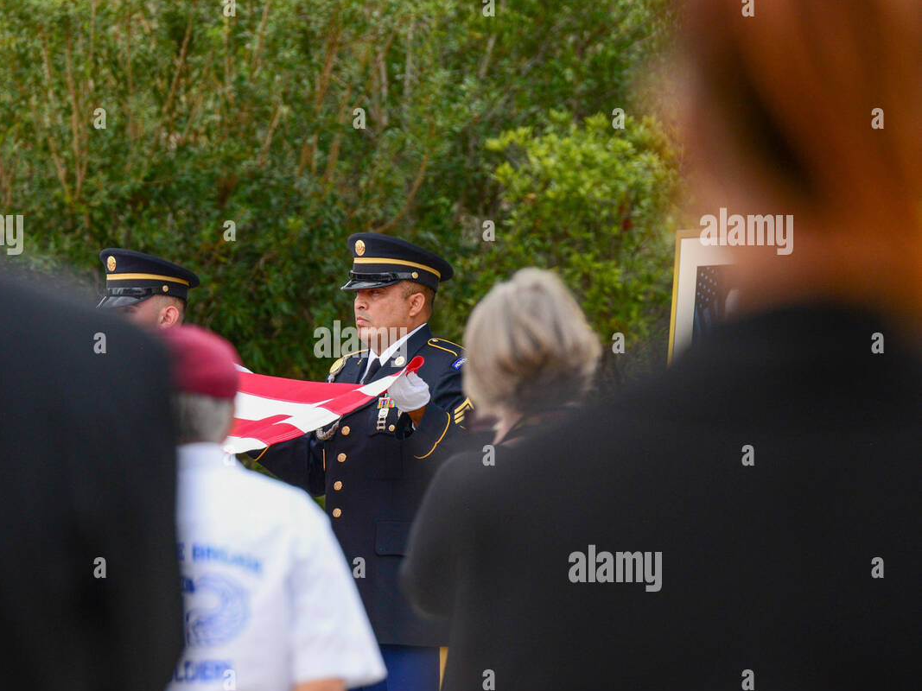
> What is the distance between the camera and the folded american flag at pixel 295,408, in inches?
The folded american flag at pixel 295,408 sits about 195.5 inches away.
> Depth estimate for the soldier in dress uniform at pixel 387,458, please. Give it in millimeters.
It's roughly 4905 millimeters from the lens.
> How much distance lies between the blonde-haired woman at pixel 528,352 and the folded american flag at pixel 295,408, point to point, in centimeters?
114.0 centimeters or so.
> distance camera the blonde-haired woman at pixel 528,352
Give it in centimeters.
394.1 centimeters or so.
